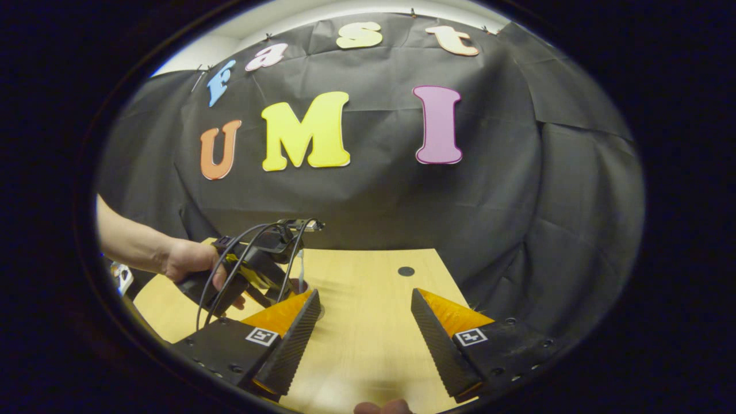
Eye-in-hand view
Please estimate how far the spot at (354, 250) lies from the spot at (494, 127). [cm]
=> Close to 75.8 centimeters.
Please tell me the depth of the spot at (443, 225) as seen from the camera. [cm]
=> Around 65.0 centimeters.
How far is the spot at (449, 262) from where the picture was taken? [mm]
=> I'd say 698 millimeters.
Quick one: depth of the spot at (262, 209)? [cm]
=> I'd say 68.0 centimeters.
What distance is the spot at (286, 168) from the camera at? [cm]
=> The camera is 63.2 centimeters from the spot at (286, 168).
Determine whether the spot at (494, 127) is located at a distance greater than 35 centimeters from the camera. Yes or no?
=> Yes
